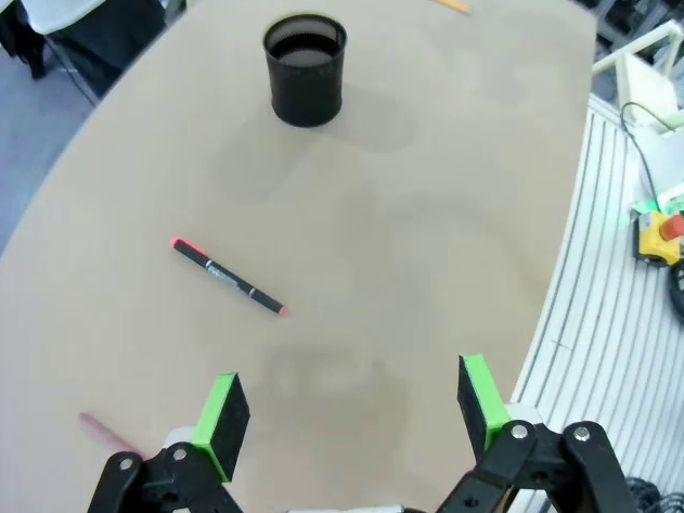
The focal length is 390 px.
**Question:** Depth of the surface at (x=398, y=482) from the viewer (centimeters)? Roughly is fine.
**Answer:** 33 cm

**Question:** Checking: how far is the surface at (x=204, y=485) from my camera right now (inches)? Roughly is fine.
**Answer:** 3 in

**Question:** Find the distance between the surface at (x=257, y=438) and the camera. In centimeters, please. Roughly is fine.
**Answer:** 34 cm

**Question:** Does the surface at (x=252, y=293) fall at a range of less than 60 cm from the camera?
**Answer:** yes

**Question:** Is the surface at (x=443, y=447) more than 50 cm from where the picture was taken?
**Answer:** no

